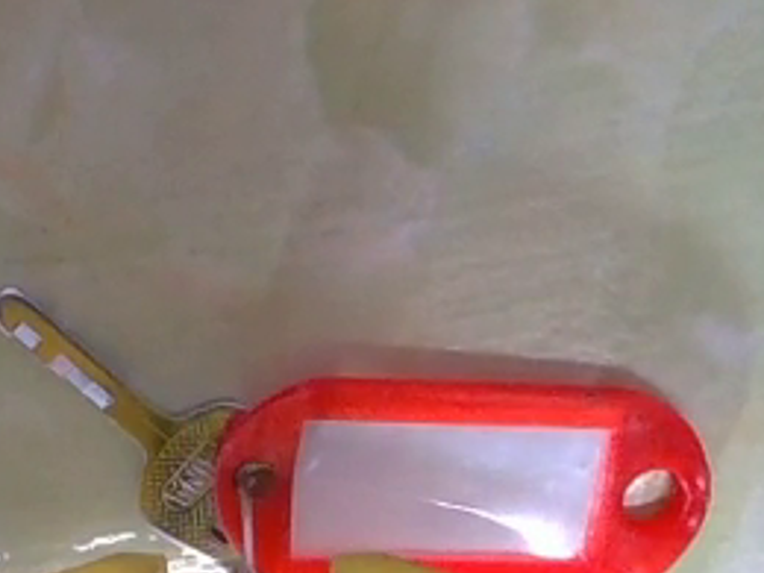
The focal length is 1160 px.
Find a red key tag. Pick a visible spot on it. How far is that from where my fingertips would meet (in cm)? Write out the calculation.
Where the fingertips would meet: pixel (248, 539), depth ≈ 9.5 cm
Red key tag: pixel (524, 489), depth ≈ 11.4 cm
Ahead = object depth - fingertip depth = 11.4 - 9.5 = 1.9 cm
Right of the fingertips ≈ 2.8 cm
Down from the fingertips ≈ 0.1 cm
Straight-line distance = √(ahead² + right² + down²) = √(1.9² + 2.8² + 0.1²) = 3.4 cm
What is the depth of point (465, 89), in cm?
10.7
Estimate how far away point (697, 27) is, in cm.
10.7
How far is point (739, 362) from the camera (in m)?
0.11
